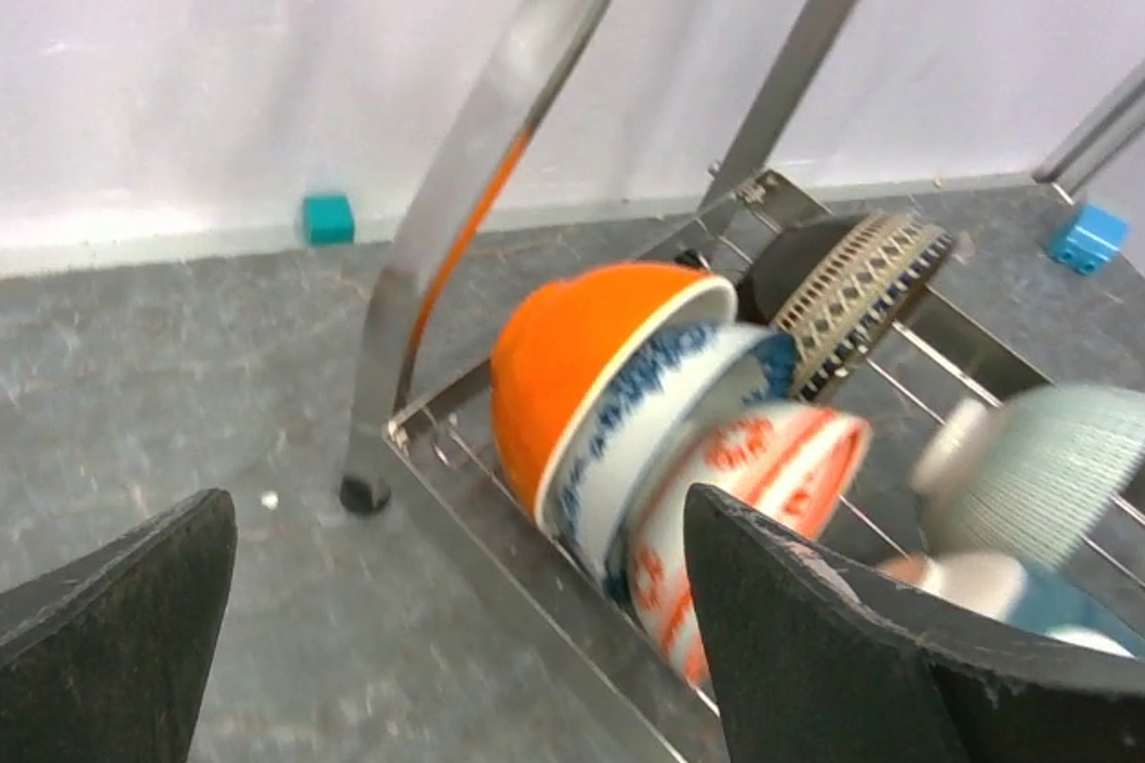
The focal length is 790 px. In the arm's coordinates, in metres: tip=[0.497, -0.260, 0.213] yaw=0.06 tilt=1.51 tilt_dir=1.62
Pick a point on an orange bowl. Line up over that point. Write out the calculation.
Orange bowl: at (586, 320)
Where the gripper would land: (378, 747)
Gap right in the image ≈ 0.056 m
Gap up in the image ≈ 0.111 m
Image right, in the arm's axes = (cos(yaw), sin(yaw)) = (cos(0.06), sin(0.06)) = (0.998, 0.060)
Image up, in the arm's axes = (-sin(yaw), cos(yaw)) = (-0.060, 0.998)
Move = gap right × image right + gap up × image up = 0.056 × (0.998, 0.060) + 0.111 × (-0.060, 0.998) = (0.049, 0.114) m
Goal = tip + move = (0.497, -0.260) + (0.049, 0.114) = (0.546, -0.146) m
Distance to move = √(0.049² + 0.114²) = 0.124 m
Lined up to begin with (within 0.02 m)? 0.124 ≥ 0.02, so no
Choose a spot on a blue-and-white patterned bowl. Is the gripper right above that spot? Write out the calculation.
Blue-and-white patterned bowl: at (702, 369)
Where the gripper would land: (378, 747)
Gap right in the image ≈ 0.090 m
Gap up in the image ≈ 0.087 m
Image right, in the arm's axes = (cos(yaw), sin(yaw)) = (cos(0.06), sin(0.06)) = (0.998, 0.060)
Image up, in the arm's axes = (-sin(yaw), cos(yaw)) = (-0.060, 0.998)
Move = gap right × image right + gap up × image up = 0.090 × (0.998, 0.060) + 0.087 × (-0.060, 0.998) = (0.085, 0.092) m
Goal = tip + move = (0.497, -0.260) + (0.085, 0.092) = (0.582, -0.168) m
Distance to move = √(0.085² + 0.092²) = 0.125 m
Lined up (within 0.02 m)? 0.125 ≥ 0.02, so no
